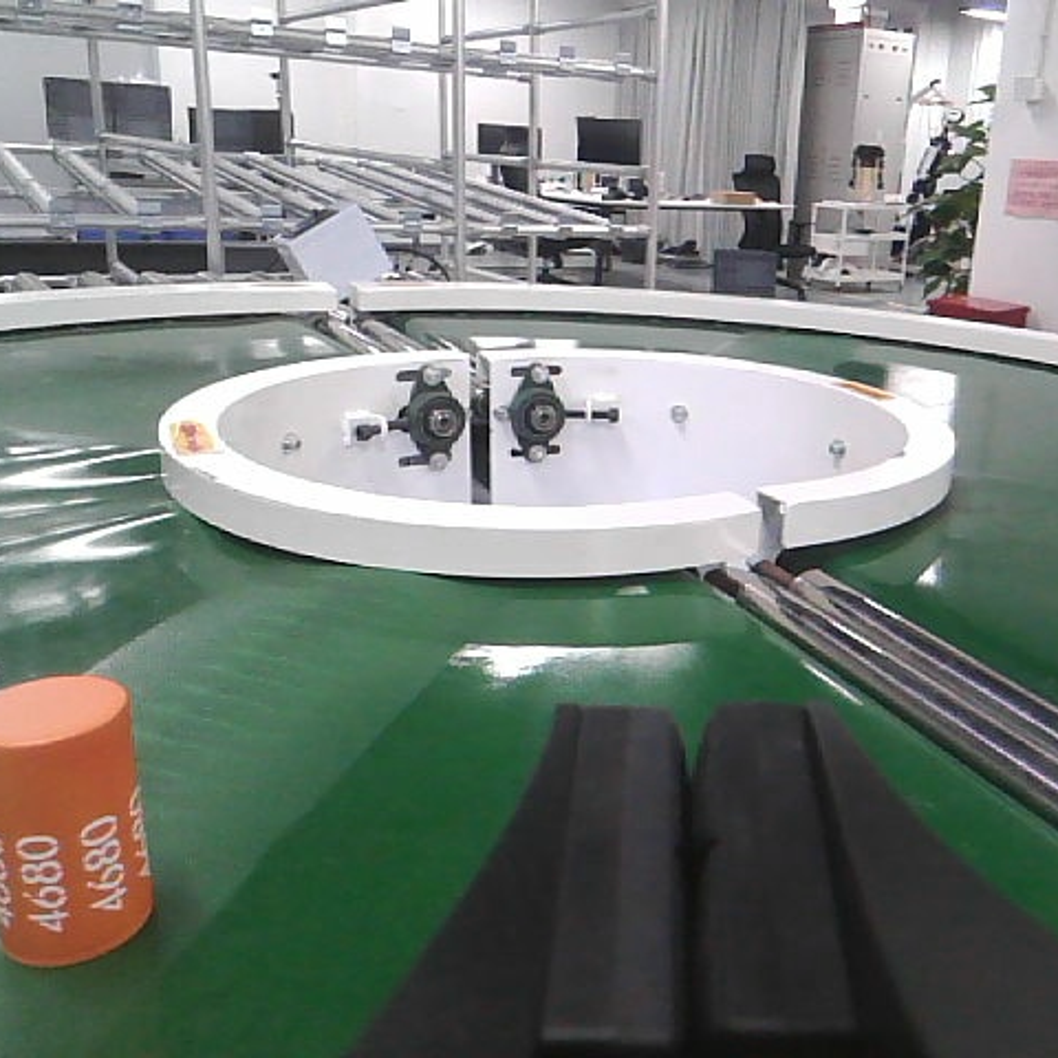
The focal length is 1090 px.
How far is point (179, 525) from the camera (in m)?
0.694
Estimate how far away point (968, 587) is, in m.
0.671
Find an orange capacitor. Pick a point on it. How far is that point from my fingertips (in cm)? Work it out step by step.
Where the fingertips would meet: at (692, 765), depth ≈ 12.0 cm
Orange capacitor: at (67, 847), depth ≈ 32.7 cm
Ahead = object depth - fingertip depth = 32.7 - 12.0 = 20.7 cm
Right of the fingertips ≈ -18.6 cm
Down from the fingertips ≈ 7.5 cm
Total distance = √(ahead² + right² + down²) = √(20.7² + (-18.6)² + 7.5²) = 28.8 cm
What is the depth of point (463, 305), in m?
1.570
